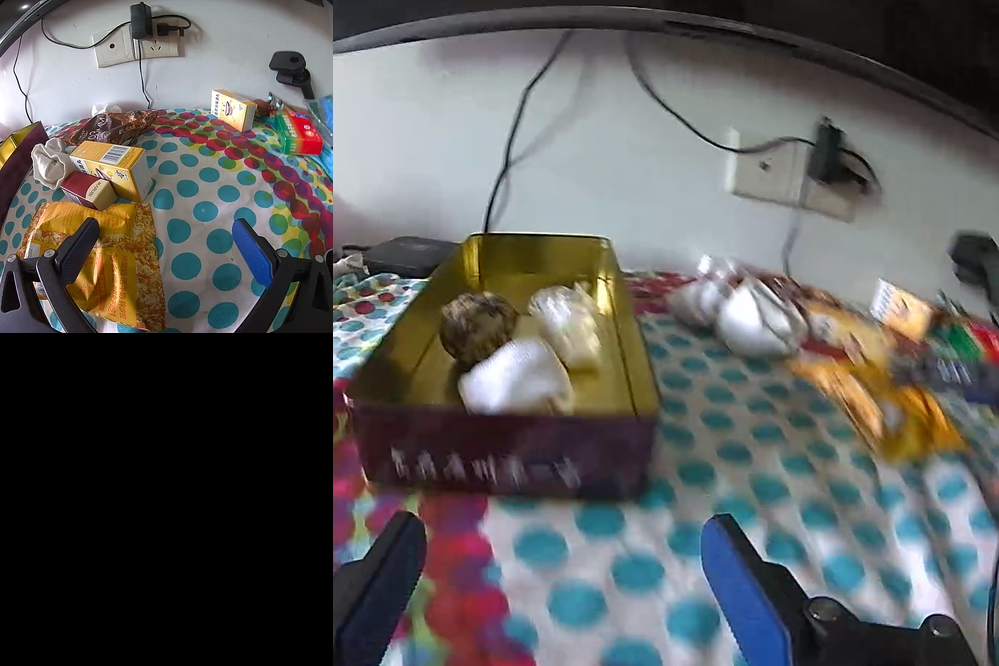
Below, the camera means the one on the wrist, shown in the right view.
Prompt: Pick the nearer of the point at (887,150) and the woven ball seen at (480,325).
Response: The woven ball seen at (480,325).

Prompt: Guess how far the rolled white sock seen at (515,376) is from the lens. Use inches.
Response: 9 in.

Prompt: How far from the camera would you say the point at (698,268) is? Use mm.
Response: 594 mm.

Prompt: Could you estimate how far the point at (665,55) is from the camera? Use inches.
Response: 19 in.

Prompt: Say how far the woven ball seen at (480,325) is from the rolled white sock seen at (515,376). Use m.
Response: 0.07 m.

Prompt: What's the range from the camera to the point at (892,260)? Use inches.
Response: 23 in.

